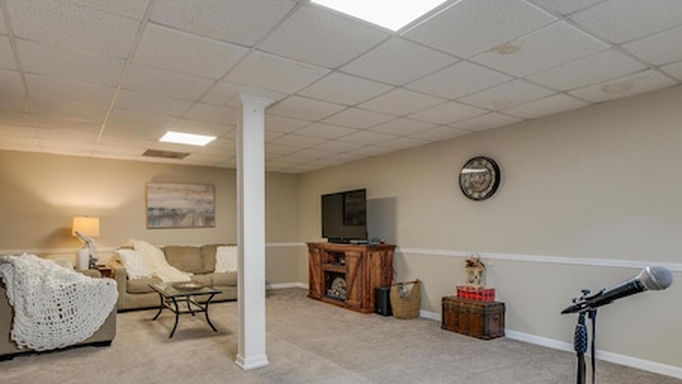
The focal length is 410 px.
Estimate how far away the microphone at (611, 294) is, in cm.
125.2
